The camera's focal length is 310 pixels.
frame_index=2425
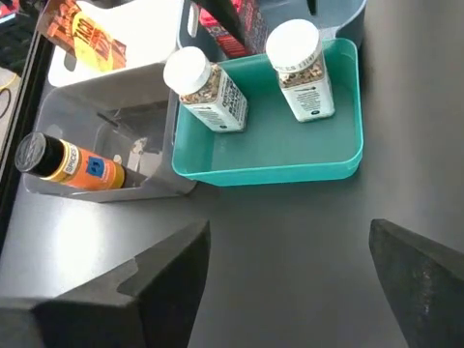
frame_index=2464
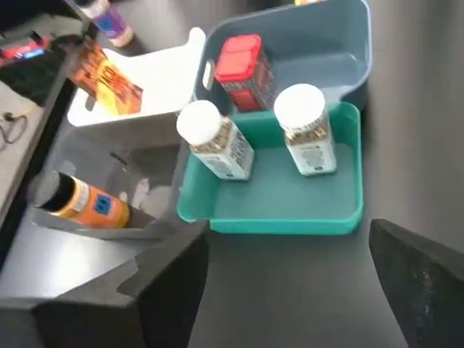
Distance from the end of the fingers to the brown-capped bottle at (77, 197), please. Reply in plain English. The distance separating the brown-capped bottle at (77, 197) from the fingertips is 12.8 inches.
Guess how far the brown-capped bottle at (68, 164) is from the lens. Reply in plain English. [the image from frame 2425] The distance from the camera to the brown-capped bottle at (68, 164) is 13.3 inches.
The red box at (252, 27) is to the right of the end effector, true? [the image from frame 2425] no
